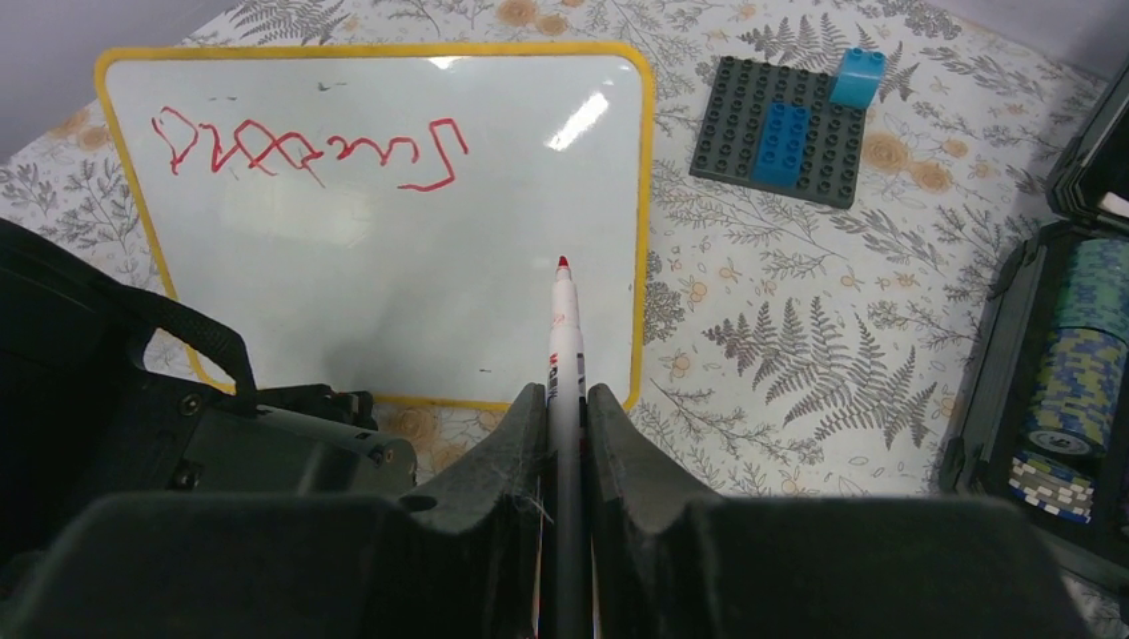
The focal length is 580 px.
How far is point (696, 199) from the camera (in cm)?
45.7
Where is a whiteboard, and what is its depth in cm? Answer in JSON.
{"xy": [370, 183], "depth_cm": 31.0}
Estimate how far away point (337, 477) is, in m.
0.15
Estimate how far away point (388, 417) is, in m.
0.40
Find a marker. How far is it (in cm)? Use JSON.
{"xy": [566, 562], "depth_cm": 9.9}
